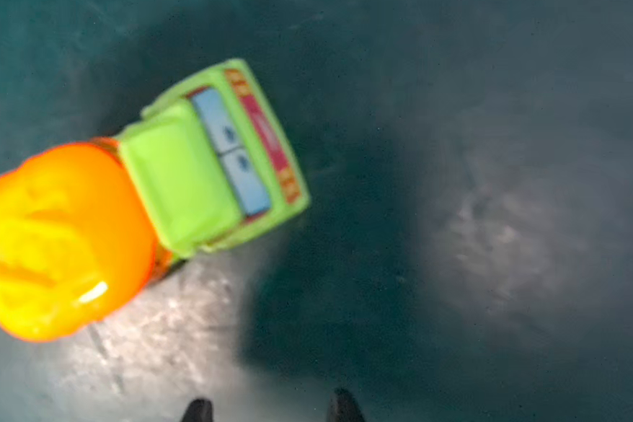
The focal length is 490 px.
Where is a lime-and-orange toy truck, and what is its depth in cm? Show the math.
Location: (78, 229)
Opposite edges: (93, 139), (163, 275)
Size in the image = sqrt((163 - 93)^2 + (275 - 139)^2) = 153 px
Real size ≈ 2.2 cm
Distance from the camera = focal length * real size / size in the image = 490 * 2.2 / 153 = 7.0 cm
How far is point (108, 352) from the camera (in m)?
0.12
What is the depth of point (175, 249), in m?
0.07
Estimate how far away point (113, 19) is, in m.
0.10
